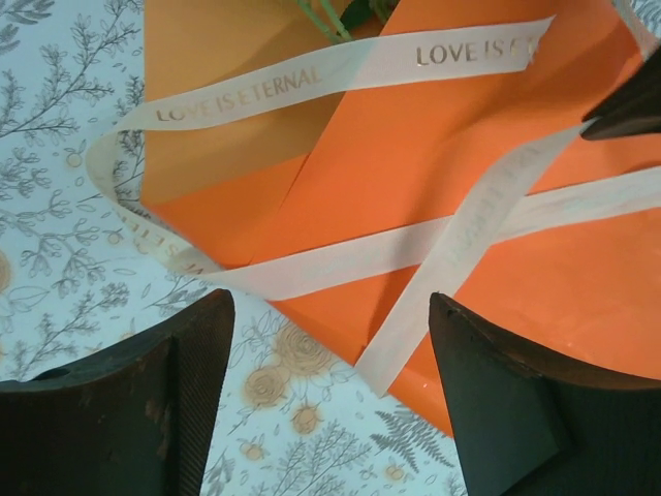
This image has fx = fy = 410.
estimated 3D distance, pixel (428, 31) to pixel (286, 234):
13.0 cm.
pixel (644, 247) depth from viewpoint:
25.9 cm.
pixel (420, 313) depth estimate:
24.2 cm.
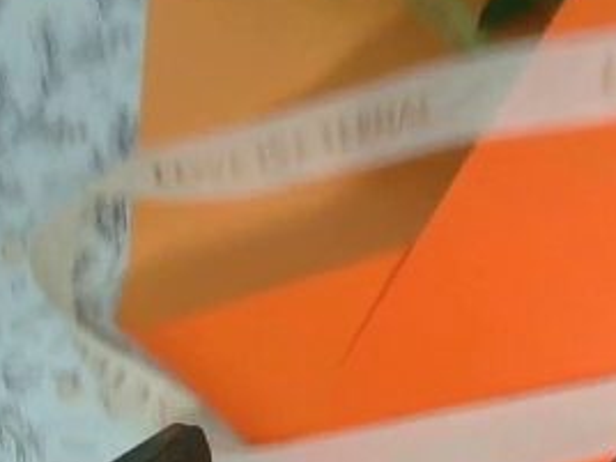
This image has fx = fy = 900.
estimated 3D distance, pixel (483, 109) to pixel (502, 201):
2.9 cm.
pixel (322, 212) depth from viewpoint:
31.6 cm.
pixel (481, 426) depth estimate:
27.5 cm.
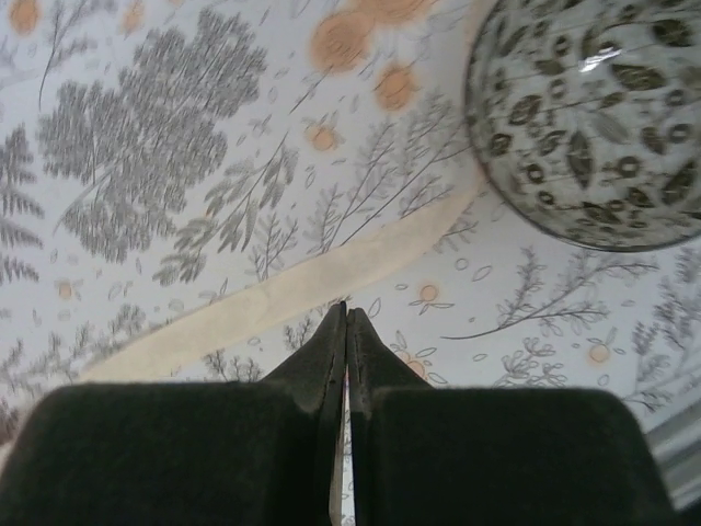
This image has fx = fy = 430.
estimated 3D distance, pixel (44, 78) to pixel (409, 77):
21.0 cm.
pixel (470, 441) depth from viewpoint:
3.2 cm.
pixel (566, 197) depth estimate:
19.7 cm.
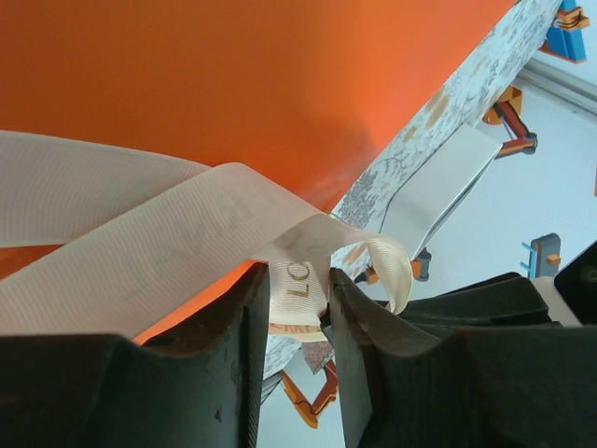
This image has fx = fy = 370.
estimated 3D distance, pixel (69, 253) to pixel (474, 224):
67.8 cm.
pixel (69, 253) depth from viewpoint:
8.6 cm.
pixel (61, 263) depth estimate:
8.5 cm.
